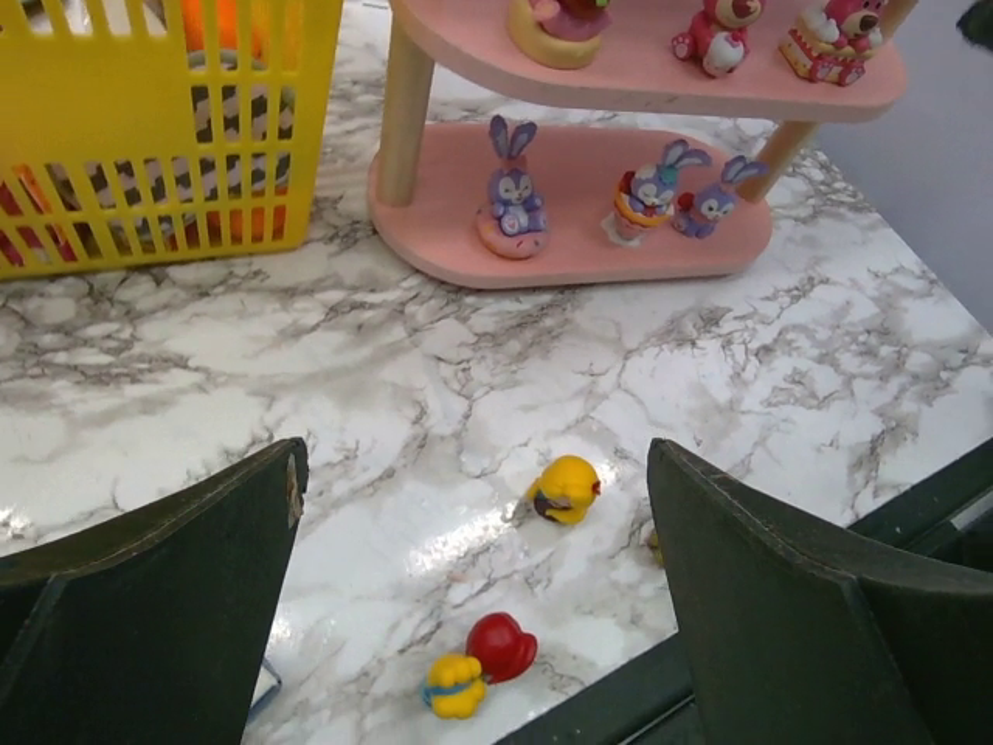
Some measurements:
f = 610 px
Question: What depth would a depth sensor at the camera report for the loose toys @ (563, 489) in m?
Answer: 0.374 m

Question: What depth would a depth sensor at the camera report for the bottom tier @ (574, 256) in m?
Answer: 0.506 m

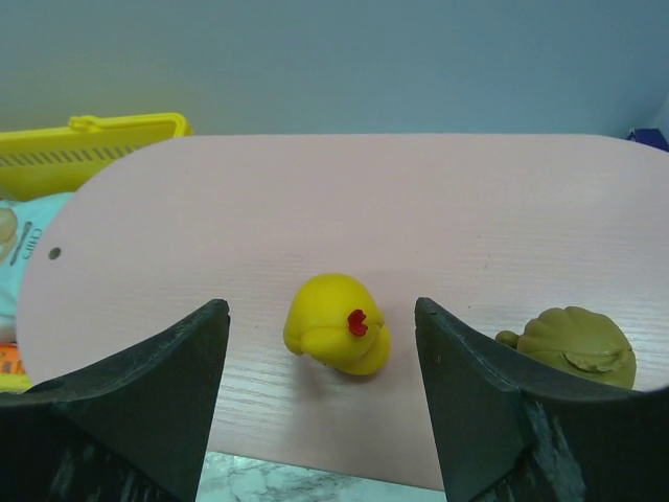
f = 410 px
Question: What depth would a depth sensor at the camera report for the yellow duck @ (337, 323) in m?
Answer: 0.141 m

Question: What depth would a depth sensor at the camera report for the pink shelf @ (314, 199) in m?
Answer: 0.230 m

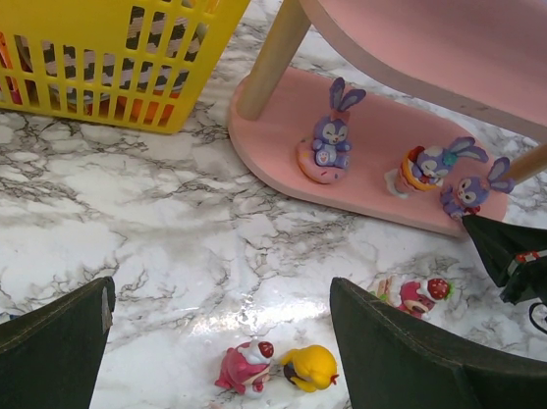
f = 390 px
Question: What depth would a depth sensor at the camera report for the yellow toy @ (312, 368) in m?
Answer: 0.317 m

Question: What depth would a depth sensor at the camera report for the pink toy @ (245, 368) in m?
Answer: 0.298 m

